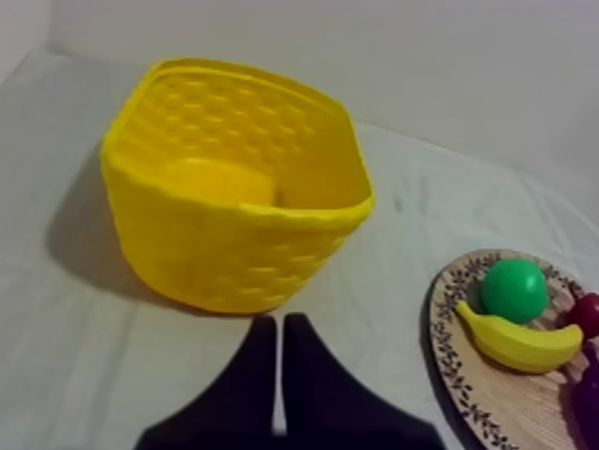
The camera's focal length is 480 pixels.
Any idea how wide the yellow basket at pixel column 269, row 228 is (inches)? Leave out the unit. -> 6.7
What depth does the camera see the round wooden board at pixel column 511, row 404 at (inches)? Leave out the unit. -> 13.7
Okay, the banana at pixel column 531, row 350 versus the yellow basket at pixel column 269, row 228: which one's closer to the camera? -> yellow basket
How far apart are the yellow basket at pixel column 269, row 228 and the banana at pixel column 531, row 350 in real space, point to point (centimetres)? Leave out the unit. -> 26.3
